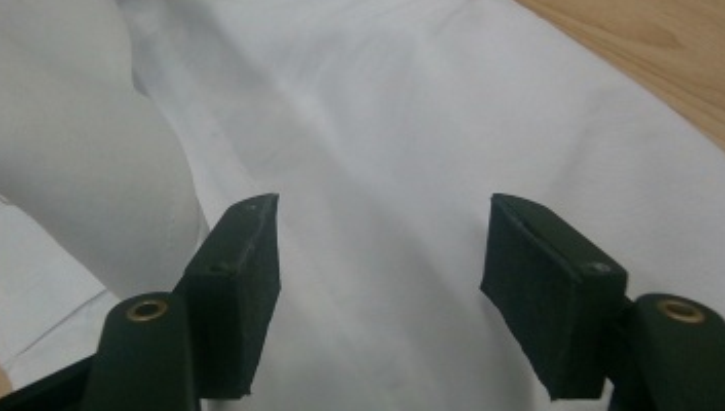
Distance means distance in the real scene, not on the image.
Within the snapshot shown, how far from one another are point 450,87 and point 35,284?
0.591 feet

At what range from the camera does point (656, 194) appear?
0.145 meters

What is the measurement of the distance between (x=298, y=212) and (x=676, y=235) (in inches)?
4.78

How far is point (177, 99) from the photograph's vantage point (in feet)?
0.666

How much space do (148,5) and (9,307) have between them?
6.41 inches

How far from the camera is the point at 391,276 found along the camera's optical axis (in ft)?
0.452

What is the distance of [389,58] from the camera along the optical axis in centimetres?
17.8

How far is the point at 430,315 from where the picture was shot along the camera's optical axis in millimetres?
125

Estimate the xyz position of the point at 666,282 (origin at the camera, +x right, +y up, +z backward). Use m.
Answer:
(0.080, -0.020, -0.120)

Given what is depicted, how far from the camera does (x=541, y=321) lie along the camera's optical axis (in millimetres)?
80

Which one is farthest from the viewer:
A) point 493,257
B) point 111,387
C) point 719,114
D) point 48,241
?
point 48,241

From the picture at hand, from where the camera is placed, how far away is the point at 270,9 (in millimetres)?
210

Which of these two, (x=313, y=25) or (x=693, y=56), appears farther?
(x=313, y=25)

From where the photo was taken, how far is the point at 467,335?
11.7cm

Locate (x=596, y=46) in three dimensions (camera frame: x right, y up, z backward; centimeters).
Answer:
(9.2, 6.2, -17.6)

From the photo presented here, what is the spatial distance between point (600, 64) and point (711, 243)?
6.9 centimetres

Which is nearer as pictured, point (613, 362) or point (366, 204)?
point (613, 362)
